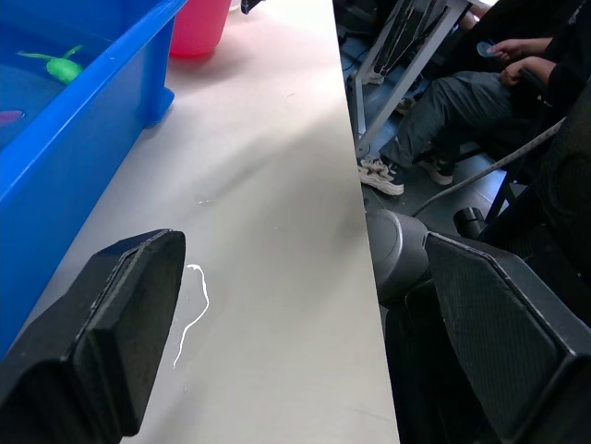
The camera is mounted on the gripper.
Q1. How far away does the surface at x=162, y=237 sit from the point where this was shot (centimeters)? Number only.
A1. 8.2

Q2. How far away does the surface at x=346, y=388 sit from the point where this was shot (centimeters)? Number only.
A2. 18.0

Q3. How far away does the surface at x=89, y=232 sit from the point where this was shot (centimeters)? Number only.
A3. 18.7

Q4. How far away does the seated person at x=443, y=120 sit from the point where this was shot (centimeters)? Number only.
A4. 109.5

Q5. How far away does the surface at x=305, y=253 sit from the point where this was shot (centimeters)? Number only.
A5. 22.9

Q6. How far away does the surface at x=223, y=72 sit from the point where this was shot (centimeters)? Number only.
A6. 33.4

